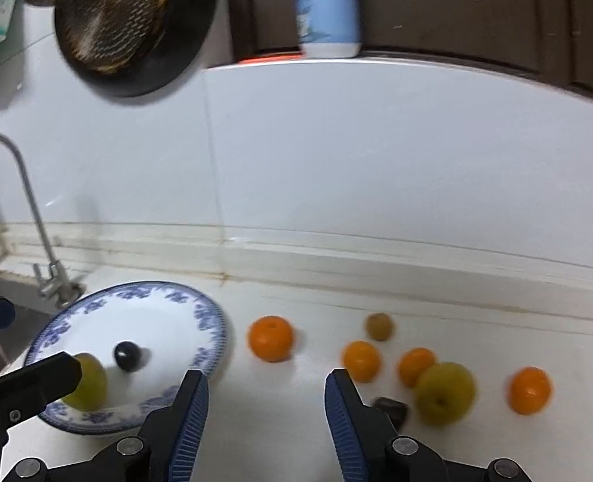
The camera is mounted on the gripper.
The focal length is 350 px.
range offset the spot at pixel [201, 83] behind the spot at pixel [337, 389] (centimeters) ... 23.4
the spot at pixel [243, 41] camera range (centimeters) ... 36.4
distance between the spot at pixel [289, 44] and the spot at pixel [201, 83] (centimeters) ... 10.9
